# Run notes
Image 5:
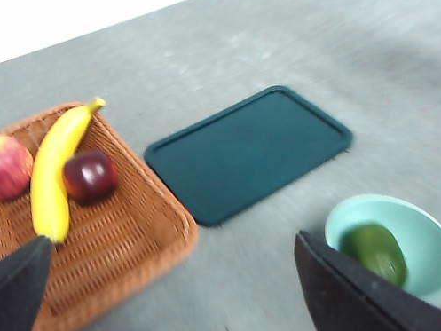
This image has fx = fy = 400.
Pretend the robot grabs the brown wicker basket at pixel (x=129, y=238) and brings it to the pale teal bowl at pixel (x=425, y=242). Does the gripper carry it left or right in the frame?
right
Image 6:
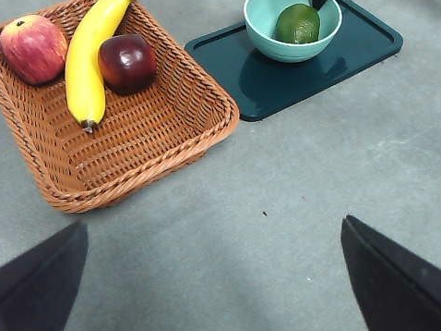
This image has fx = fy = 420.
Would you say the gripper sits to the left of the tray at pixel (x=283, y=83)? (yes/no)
yes
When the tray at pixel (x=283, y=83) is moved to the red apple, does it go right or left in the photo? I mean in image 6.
left
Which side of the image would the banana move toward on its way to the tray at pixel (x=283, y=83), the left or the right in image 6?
right
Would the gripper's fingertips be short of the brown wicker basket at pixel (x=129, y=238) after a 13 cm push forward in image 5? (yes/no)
yes
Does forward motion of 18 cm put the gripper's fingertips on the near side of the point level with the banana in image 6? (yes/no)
yes
